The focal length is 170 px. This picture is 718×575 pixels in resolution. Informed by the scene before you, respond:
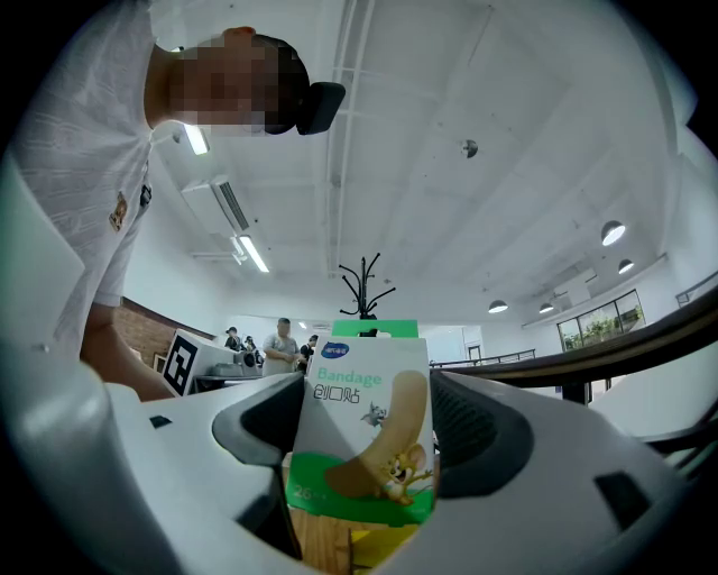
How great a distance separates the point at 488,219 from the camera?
333.3cm

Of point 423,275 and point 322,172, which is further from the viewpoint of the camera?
point 423,275

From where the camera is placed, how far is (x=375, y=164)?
251.8cm

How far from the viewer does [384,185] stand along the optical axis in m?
2.886

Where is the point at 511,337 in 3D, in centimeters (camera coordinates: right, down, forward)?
(655.1, 196.6, 583.9)

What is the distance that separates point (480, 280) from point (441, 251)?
8.323 ft

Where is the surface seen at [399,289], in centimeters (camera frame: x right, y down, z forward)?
(138.9, -9.9, 581.6)

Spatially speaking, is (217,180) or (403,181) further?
(403,181)

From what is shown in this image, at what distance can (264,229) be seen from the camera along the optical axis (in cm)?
355.4

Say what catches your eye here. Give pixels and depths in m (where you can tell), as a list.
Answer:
- coat stand [361,282]: 1.236 m
- box [365,432]

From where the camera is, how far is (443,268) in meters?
5.159

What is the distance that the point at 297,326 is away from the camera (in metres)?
5.372

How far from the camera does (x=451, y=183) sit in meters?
2.717

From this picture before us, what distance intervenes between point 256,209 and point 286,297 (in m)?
2.750

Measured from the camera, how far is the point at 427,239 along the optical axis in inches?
162.66

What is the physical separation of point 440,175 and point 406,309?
3874 mm

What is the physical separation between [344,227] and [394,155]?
187.6 centimetres

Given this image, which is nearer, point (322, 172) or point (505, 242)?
point (322, 172)
